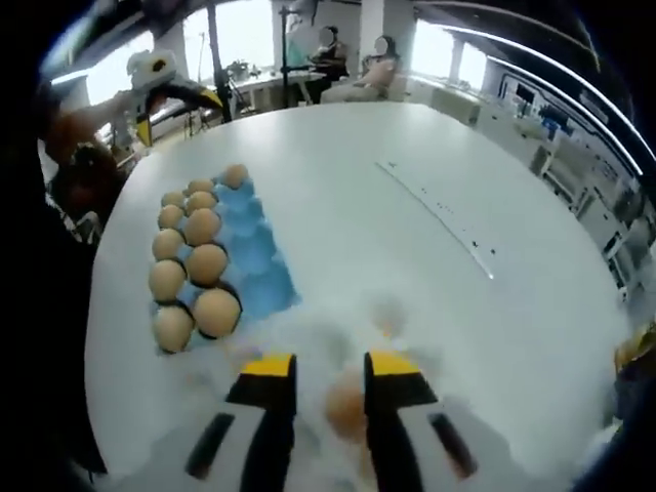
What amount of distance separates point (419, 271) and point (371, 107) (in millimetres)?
682

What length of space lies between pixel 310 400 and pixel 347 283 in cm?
11.1

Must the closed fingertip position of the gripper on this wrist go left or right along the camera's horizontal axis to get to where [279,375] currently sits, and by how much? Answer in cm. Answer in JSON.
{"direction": "left", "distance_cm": 3.4}

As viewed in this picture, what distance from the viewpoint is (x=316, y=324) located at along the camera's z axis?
15.0 centimetres

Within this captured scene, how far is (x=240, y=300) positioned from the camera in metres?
0.157

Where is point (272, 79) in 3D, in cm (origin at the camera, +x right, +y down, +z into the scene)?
(-52.6, -156.9, 145.5)

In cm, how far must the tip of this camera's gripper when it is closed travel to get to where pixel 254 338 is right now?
6.6

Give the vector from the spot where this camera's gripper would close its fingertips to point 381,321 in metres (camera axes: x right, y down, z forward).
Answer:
(0.034, 0.006, 0.049)

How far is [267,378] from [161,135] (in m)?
4.850

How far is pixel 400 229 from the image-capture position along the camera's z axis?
0.812ft

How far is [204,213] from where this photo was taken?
0.189 meters

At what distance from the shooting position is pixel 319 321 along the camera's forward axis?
0.497 feet

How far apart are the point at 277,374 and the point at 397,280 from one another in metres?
0.152

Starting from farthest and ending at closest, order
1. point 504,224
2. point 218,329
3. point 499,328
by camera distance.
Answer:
point 504,224
point 499,328
point 218,329

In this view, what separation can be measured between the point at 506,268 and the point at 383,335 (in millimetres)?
200

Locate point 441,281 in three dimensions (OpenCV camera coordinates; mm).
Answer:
(116, 32, 202)

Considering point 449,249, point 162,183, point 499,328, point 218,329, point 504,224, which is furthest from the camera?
point 162,183

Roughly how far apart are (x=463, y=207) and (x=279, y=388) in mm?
334

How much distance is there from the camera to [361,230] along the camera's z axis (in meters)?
0.244

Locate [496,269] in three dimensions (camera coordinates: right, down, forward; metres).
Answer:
(0.210, 0.023, 0.212)

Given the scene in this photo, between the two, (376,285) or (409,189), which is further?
(409,189)

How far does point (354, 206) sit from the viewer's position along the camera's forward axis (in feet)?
0.886

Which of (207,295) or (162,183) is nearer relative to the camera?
(207,295)

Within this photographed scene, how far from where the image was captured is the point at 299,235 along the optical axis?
9.35 inches

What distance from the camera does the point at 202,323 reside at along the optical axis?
0.431 ft

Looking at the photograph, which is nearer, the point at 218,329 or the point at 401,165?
the point at 218,329

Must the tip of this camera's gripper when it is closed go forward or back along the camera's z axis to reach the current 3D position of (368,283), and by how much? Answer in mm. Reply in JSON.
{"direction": "forward", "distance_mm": 74}
